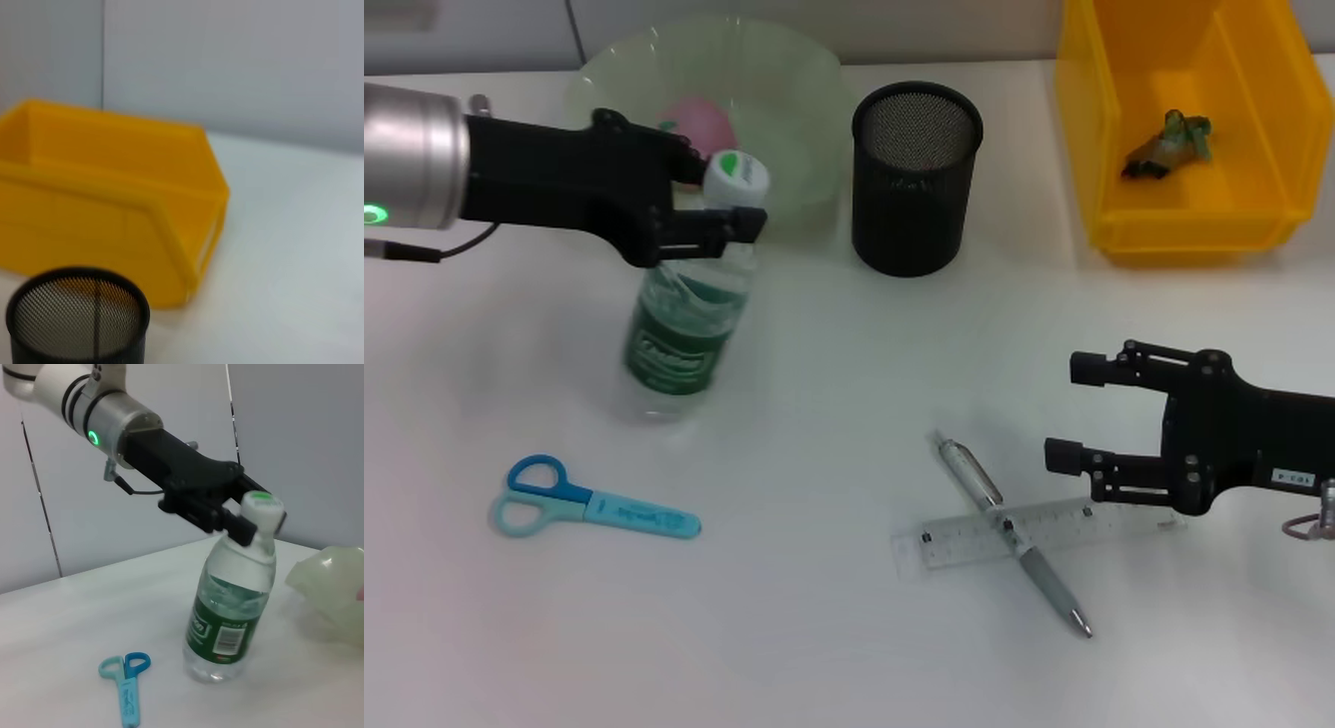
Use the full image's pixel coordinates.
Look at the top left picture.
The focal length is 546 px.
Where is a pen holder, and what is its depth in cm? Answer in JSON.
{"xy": [77, 345], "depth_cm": 36.8}
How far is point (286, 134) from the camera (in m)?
0.782
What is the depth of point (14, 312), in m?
0.319
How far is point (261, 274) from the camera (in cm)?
51.5
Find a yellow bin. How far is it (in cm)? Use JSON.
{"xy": [92, 199], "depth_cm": 42.0}
